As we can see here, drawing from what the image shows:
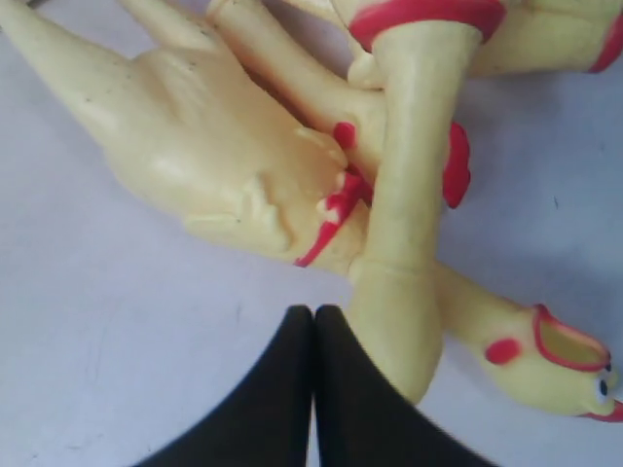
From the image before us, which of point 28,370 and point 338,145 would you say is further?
point 28,370

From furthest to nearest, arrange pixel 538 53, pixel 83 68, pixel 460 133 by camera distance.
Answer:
pixel 460 133 → pixel 538 53 → pixel 83 68

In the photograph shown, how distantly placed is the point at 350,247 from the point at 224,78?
93 millimetres

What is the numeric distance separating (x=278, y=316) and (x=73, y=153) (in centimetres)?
15.5

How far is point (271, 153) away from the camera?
203mm

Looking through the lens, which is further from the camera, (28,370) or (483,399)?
(28,370)

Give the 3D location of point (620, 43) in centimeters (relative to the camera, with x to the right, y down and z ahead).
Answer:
(13.7, -7.4, 21.3)

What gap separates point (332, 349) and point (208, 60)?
161 mm

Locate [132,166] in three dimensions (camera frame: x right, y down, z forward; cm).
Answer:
(-7.2, -1.8, 19.6)

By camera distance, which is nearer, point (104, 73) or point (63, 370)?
point (104, 73)

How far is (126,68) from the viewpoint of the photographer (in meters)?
0.193

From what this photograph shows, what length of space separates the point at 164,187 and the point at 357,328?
0.318 ft

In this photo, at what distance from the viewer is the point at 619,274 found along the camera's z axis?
24.9 centimetres

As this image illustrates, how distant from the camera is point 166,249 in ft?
0.888

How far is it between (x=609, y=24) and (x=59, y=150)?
0.290m

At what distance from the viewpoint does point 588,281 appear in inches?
9.83

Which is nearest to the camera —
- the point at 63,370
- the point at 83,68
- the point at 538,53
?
the point at 83,68

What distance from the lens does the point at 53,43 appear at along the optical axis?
0.188 metres

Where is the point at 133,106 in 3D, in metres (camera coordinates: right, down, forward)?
(-0.070, -0.042, 0.190)

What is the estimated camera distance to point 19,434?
0.260m

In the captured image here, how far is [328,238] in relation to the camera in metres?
0.205

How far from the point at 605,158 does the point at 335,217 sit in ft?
0.529

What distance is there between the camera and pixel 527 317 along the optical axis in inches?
8.00
